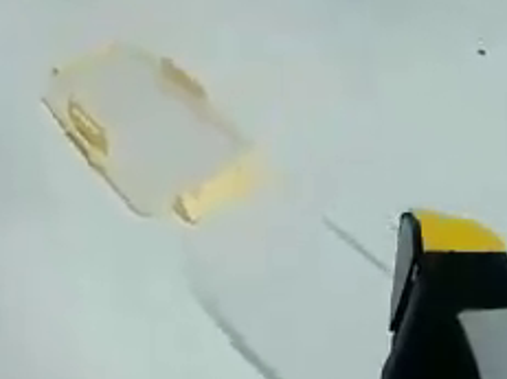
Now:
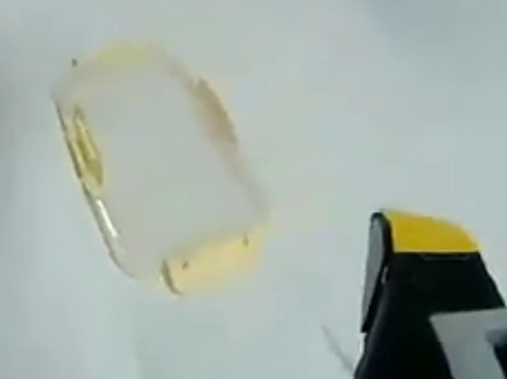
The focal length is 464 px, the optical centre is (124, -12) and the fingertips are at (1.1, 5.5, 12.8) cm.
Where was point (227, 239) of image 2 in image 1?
[223, 172]
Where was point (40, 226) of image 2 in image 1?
[64, 200]
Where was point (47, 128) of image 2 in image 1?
[45, 126]
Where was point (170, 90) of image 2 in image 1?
[144, 72]
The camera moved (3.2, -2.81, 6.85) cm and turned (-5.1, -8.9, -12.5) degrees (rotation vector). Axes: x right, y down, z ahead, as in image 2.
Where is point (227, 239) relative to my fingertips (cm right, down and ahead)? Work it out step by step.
Match in image 1: (223, 172)
Lens distortion: too large to triangulate
Depth by eye ≈ 25.2 cm
Right of the camera ≈ 6.3 cm
Down from the camera ≈ 15.6 cm
Offset = (right, down, depth) − fingertips = (6.3, 15.6, 25.2) − (1.1, 5.5, 12.8) = (5.2, 10.1, 12.4) cm
Is that point where the fingertips would close? no
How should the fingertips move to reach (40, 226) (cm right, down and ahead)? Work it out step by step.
Match in image 1: (64, 200)
Lens distortion: too large to triangulate
Depth by eye ≈ 25.4 cm
Right of the camera ≈ -5.2 cm
Down from the camera ≈ 14.6 cm
Offset = (right, down, depth) − fingertips = (-5.2, 14.6, 25.4) − (1.1, 5.5, 12.8) = (-6.3, 9.1, 12.6) cm
Is that point where the fingertips would close? no
